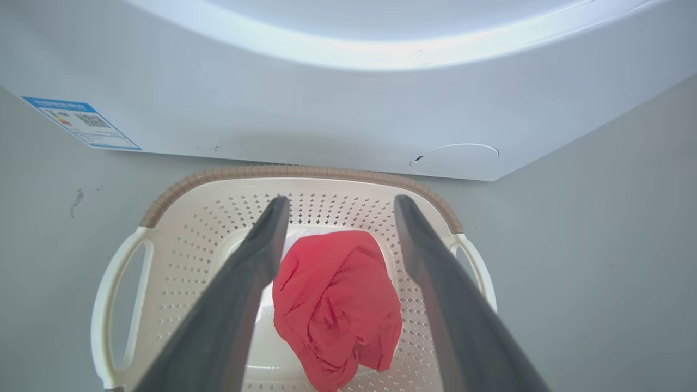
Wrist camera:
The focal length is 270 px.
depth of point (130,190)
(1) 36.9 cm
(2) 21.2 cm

1

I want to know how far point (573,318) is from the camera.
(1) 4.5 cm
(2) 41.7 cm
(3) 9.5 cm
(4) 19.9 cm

2

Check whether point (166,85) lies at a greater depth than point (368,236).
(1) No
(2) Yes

1

